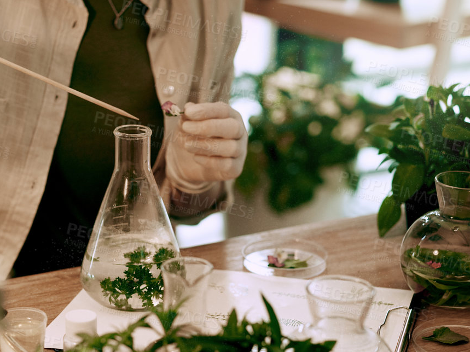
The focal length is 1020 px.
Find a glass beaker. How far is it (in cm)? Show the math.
Pixel: (128, 230)
Edges: (123, 308), (138, 127)
Size in the image = √((138 − 123)² + (308 − 127)²) = 182 px
Real size ≈ 15.3 cm
Distance = focal length × real size / size in the image = 1020 × 15.3 / 182 = 85.7 cm
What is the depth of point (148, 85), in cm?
117.4
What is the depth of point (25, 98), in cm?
110.3
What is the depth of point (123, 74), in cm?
115.9
